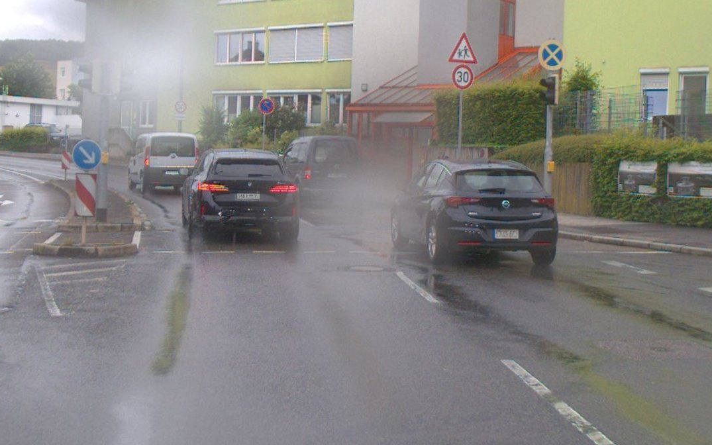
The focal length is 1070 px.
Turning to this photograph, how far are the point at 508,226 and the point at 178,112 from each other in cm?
3982

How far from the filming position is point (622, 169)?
23934mm

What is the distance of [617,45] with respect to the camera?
1550 inches

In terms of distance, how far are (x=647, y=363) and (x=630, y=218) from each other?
51.5ft

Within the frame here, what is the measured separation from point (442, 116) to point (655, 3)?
9832 mm

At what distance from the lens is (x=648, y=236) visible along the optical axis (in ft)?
61.9

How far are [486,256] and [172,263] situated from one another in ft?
13.7

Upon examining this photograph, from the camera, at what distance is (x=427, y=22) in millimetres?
42316

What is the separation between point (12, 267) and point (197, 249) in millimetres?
3878

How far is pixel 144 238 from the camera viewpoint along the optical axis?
1777 cm

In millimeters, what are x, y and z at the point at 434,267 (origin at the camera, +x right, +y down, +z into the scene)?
(1065, 577, 14671)

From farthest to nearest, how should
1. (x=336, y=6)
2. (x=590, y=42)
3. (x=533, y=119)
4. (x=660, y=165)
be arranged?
(x=336, y=6) → (x=590, y=42) → (x=533, y=119) → (x=660, y=165)

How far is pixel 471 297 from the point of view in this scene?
47.5 ft

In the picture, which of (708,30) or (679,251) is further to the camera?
(708,30)

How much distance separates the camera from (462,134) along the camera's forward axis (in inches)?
1320

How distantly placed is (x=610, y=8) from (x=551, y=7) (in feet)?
15.4

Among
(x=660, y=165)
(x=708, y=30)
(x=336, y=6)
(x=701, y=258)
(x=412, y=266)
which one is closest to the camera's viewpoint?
(x=412, y=266)

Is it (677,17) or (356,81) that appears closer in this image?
(677,17)

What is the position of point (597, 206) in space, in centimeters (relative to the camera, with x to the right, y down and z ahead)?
(554, -35, 2475)

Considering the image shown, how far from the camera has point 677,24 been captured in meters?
38.0

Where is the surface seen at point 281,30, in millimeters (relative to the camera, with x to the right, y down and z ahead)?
(-3945, -9651, 56048)

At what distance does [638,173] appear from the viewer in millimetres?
23317

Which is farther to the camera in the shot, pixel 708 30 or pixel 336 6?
pixel 336 6
